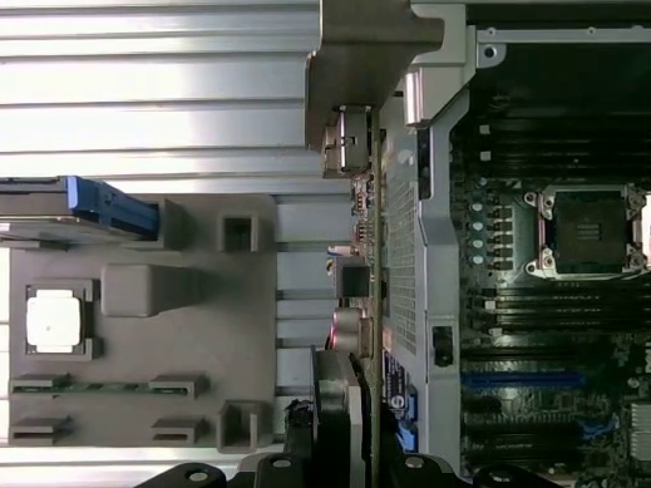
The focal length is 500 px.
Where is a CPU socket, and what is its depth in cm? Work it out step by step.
Position in the image: (588, 225)
Edges: (537, 232), (641, 232)
Apparent size = 641 - 537 = 104 px
Real size ≈ 8.1 cm
Distance from the camera = focal length · real size / apparent size = 500 · 8.1 / 104 = 38.9 cm
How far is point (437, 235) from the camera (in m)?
0.244
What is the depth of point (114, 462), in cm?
40.8
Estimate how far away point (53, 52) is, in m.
0.410
